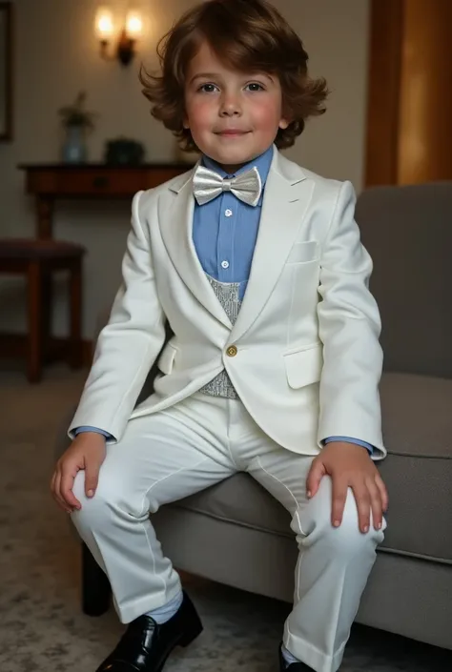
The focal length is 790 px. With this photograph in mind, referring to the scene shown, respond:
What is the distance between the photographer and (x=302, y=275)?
1234 millimetres

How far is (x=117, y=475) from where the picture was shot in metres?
1.16

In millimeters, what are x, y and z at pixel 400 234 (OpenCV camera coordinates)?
(393, -231, 1782)

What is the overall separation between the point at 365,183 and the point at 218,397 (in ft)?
8.39

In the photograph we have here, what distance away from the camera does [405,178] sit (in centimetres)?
381

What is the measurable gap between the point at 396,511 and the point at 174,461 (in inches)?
13.3

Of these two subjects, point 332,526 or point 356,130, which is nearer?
point 332,526

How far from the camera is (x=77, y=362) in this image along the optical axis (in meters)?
3.75

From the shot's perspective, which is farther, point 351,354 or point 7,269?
point 7,269

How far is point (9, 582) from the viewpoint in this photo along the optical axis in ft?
5.13

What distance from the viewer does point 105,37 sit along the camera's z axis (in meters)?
3.86

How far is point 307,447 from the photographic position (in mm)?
1153

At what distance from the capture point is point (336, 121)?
11.8ft

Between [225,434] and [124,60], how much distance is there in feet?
10.0

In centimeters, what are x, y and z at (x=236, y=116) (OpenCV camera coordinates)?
(2, -34, 123)

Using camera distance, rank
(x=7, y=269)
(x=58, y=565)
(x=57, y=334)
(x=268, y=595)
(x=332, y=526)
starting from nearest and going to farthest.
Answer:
1. (x=332, y=526)
2. (x=268, y=595)
3. (x=58, y=565)
4. (x=7, y=269)
5. (x=57, y=334)

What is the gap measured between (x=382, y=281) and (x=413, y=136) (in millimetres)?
2253

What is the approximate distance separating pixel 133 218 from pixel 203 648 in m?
0.74

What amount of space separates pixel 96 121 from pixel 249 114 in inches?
114

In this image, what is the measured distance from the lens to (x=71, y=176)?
12.1ft

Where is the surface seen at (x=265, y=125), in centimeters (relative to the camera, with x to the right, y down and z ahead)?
(6, -34, 127)

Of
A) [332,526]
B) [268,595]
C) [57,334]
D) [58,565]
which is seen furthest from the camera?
[57,334]

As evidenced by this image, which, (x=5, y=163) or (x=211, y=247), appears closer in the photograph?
(x=211, y=247)
